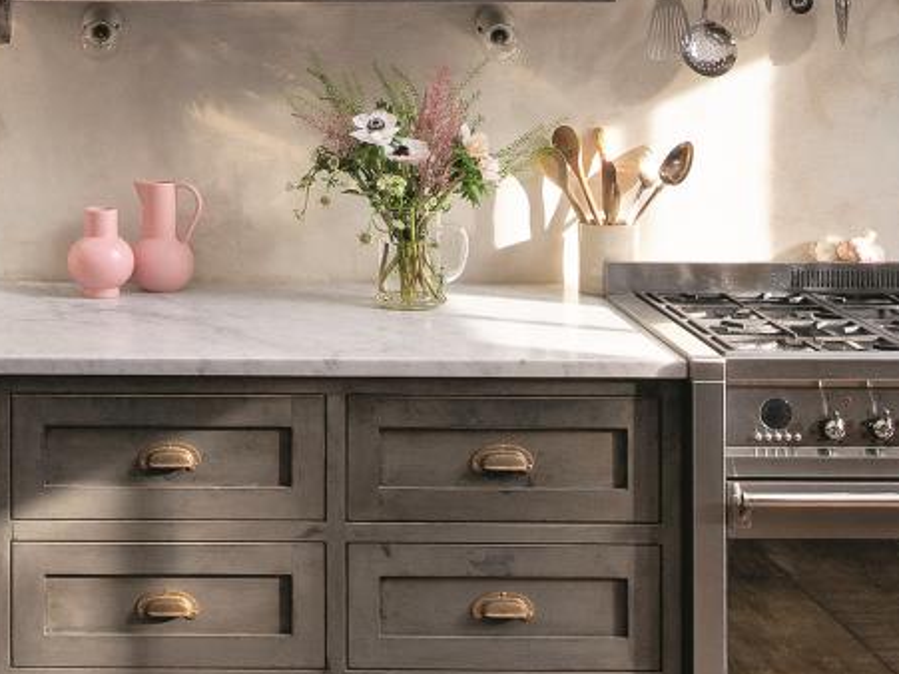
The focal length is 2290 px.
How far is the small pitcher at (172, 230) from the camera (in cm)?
407.4
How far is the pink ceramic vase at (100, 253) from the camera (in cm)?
402.0
